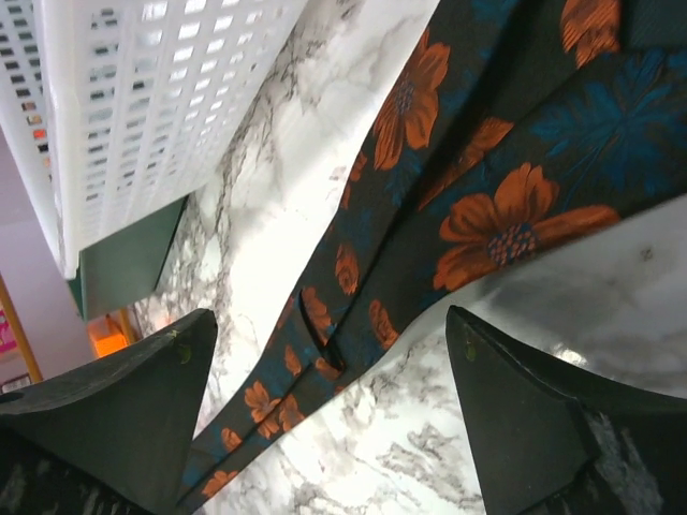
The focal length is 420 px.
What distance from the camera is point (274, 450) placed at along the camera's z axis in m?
0.373

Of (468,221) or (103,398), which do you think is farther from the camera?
(468,221)

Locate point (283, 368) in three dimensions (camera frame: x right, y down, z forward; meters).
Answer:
(-0.040, 0.070, 0.272)

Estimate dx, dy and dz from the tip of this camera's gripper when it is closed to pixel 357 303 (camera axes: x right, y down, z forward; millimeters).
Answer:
(11, 0, 43)

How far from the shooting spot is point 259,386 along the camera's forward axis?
31.2 centimetres

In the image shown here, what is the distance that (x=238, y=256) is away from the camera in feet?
1.010

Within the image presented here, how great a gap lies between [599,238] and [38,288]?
1.020 metres

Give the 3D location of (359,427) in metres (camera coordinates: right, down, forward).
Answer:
(0.008, 0.099, 0.249)

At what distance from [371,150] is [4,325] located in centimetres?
72.1

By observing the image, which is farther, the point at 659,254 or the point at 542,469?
the point at 659,254

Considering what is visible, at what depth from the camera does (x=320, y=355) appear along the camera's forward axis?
0.223 m

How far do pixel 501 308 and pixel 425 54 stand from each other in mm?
89

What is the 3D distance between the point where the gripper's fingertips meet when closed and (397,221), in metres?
0.044

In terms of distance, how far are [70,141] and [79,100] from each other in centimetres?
1.8

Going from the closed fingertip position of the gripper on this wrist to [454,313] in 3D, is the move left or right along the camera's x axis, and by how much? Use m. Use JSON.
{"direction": "right", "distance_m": 0.042}

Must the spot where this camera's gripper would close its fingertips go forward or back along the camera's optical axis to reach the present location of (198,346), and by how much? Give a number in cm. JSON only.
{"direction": "back", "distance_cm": 1.9}

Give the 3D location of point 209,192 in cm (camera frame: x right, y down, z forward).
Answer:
(-10.3, -5.0, 31.6)

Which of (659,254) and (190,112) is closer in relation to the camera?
(659,254)

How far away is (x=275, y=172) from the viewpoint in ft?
0.778

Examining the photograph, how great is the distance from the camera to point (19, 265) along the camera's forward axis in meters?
0.852

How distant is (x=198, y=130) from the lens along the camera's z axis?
200 millimetres

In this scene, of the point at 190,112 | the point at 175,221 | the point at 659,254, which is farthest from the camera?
the point at 175,221

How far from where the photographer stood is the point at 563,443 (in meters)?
0.069

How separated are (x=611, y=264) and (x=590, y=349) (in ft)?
0.094

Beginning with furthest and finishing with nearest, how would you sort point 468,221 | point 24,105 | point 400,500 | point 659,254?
point 24,105 > point 400,500 > point 468,221 > point 659,254

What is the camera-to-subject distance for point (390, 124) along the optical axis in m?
0.148

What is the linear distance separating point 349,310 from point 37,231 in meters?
0.959
